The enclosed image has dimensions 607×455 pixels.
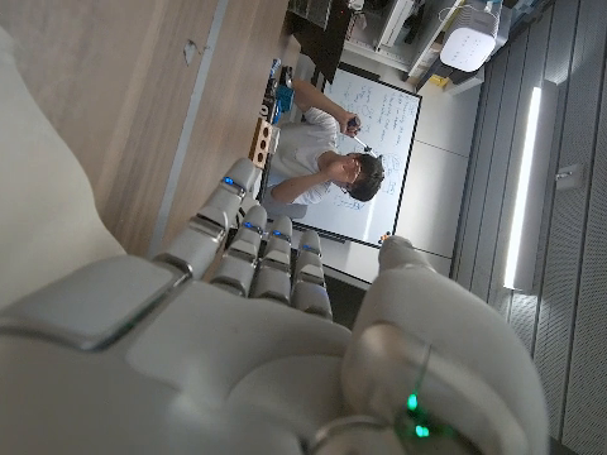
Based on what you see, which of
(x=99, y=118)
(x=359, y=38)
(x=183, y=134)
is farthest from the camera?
(x=359, y=38)

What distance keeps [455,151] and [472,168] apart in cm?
20.4

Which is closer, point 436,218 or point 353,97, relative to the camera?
point 353,97

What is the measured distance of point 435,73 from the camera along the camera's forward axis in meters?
2.239

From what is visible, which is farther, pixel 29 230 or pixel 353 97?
pixel 353 97

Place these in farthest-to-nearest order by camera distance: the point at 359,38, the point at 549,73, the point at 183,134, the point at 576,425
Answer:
the point at 359,38 → the point at 549,73 → the point at 576,425 → the point at 183,134

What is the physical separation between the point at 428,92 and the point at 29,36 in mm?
2824

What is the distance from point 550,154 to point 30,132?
219.2 centimetres

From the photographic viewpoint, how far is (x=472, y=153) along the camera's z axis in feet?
7.773

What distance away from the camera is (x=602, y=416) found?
104.3 centimetres

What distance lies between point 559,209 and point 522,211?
166 millimetres

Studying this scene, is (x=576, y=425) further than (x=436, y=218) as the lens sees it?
No

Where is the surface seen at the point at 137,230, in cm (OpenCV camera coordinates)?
(-11.8, 0.2, 21.1)

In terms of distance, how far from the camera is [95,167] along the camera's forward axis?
15.7 cm

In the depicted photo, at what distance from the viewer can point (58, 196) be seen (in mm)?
121

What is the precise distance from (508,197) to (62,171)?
229.3 centimetres

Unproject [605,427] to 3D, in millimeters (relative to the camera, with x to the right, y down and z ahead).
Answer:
(1225, 753, 1024)

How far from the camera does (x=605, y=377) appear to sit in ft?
3.485

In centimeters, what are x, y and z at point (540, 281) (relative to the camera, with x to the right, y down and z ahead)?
(131.7, 27.6, 144.6)

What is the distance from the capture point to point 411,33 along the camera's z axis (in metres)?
2.116

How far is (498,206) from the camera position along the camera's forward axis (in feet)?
6.220

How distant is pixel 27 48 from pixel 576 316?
1.852 metres

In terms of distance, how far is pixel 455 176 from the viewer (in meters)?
2.364
